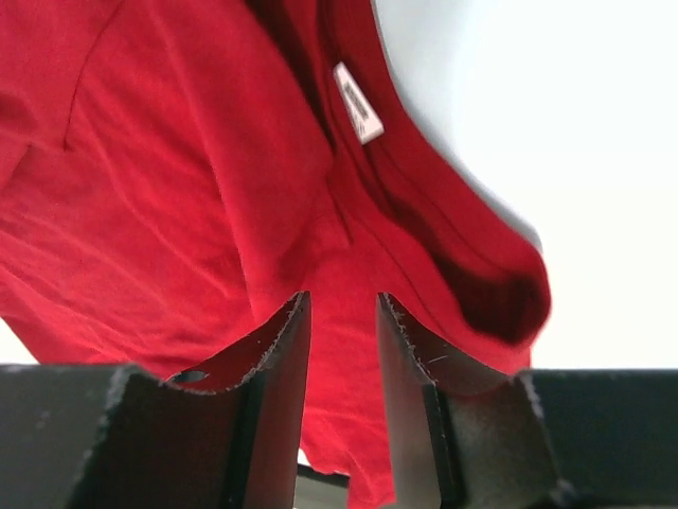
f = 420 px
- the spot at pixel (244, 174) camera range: 0.163 metres
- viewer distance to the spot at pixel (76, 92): 0.193 metres
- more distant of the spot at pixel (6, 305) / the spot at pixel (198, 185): the spot at pixel (6, 305)
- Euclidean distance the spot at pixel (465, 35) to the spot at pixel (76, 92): 0.178 metres
